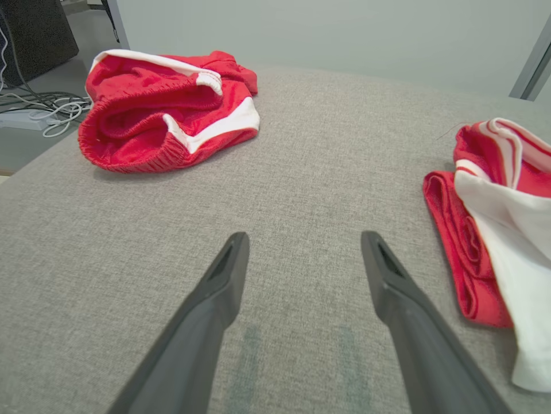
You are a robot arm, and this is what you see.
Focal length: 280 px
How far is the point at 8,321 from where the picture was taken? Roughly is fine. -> 16 cm
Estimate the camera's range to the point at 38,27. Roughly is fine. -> 133 cm
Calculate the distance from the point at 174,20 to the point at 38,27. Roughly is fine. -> 105 cm
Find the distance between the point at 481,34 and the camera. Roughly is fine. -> 54 cm
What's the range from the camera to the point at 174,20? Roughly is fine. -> 73 cm
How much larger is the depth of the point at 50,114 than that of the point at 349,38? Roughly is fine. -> 46 cm
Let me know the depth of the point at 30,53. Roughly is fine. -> 132 cm
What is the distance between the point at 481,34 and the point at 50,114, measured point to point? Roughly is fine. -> 135 cm
